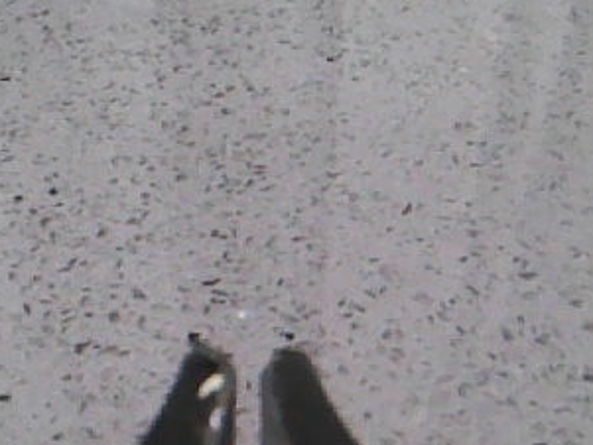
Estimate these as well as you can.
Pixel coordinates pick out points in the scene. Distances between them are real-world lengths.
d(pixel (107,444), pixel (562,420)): 8 cm
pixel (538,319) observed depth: 18 cm
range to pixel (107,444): 16 cm
